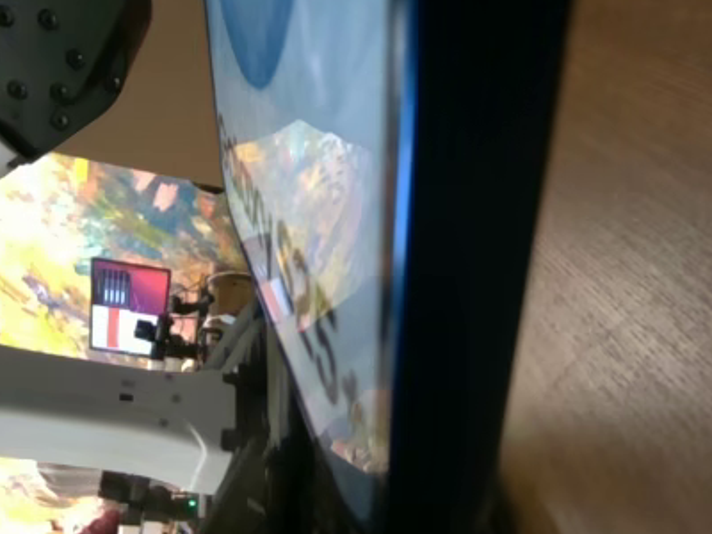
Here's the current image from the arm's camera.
The distance from the camera to pixel (102,77) comes out to eight inches.
The range from the camera to pixel (132,86) is thirty inches.
From the lens, pixel (627,9) is about thirteen inches away.
From the viewpoint of this photo, pixel (335,483) is three inches away.
The depth of pixel (552,251) is fourteen inches.
In the depth comparison of pixel (79,435) and pixel (700,371), the closer one is pixel (700,371).
The direct distance between pixel (700,371) and pixel (627,9) works out to eight inches.
